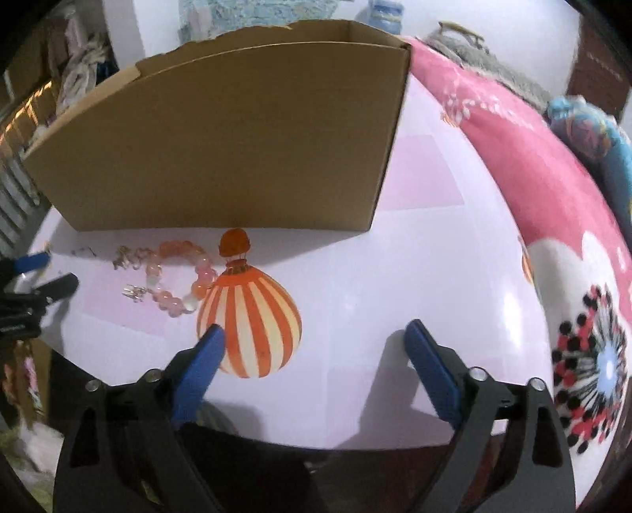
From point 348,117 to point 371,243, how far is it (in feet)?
0.272

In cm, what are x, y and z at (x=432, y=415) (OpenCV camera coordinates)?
(6.2, 8.0, 9.5)

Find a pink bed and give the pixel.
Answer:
(533, 158)

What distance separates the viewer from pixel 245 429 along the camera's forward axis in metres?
0.097

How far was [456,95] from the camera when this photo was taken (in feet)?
0.809

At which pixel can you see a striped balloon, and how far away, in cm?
[249, 316], 12.7 cm

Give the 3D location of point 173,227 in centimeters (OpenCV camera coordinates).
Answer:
(-10.5, -2.4, 16.1)

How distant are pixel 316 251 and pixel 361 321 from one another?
5.0 centimetres

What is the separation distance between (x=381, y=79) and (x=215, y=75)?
0.199 ft

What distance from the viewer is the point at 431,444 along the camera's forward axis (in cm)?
8.7

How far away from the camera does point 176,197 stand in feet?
0.425

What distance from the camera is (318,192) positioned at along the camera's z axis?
0.124 m

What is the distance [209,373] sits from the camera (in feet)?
0.299

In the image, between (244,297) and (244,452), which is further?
(244,297)

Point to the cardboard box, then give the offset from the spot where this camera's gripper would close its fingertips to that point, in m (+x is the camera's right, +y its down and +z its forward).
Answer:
(237,150), offset (-0.036, -0.087, -0.029)

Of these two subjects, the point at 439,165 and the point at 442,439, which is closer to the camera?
the point at 442,439

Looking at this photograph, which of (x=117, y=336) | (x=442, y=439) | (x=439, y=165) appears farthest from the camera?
(x=439, y=165)

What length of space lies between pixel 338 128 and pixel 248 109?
38 mm

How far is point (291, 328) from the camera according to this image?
0.405ft

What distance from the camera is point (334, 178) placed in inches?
4.52
